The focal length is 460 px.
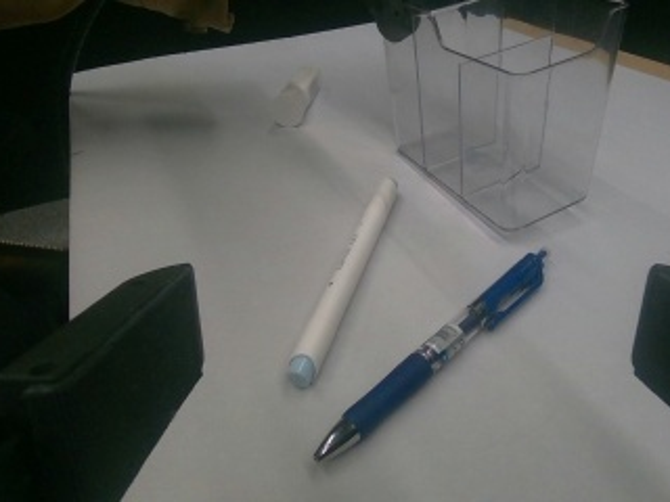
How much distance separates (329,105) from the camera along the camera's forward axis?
406 millimetres

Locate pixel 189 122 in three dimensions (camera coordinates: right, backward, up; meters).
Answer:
(-0.121, -0.391, 0.108)

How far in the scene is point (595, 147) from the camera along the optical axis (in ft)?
0.76

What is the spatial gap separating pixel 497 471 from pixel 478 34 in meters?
0.24

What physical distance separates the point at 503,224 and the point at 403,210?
6.0cm

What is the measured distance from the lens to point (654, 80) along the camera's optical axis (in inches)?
15.73

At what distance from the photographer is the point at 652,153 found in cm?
30.4

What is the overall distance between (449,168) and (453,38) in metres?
0.08

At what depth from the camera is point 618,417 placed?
0.524 ft

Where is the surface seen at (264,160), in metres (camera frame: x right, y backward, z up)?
(-0.050, -0.333, 0.066)

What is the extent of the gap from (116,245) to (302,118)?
0.18m

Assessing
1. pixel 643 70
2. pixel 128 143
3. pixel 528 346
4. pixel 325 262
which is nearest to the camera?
pixel 528 346

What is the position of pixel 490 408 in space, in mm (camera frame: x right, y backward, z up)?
(59, -168, -60)

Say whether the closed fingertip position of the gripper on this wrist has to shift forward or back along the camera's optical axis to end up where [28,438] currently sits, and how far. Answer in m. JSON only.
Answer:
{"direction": "back", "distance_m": 0.061}

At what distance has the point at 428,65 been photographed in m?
0.26

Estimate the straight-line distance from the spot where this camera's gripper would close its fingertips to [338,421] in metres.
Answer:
0.08

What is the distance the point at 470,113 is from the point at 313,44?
1.229 ft

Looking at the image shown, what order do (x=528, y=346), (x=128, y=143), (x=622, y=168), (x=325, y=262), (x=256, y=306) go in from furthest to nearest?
(x=128, y=143), (x=622, y=168), (x=325, y=262), (x=256, y=306), (x=528, y=346)

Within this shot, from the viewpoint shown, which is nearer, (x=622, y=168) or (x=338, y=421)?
(x=338, y=421)

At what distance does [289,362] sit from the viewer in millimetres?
182

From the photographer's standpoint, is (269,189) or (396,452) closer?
(396,452)

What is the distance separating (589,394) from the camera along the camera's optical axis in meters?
0.17

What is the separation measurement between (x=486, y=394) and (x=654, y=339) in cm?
10.0

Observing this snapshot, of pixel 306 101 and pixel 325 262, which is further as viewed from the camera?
pixel 306 101

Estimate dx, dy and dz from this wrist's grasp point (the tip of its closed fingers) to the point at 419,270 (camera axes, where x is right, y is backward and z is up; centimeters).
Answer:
(2.7, -11.9, -0.4)

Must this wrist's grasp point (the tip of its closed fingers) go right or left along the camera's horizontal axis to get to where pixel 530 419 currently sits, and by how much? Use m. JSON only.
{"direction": "right", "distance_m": 0.056}

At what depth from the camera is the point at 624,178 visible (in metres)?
0.28
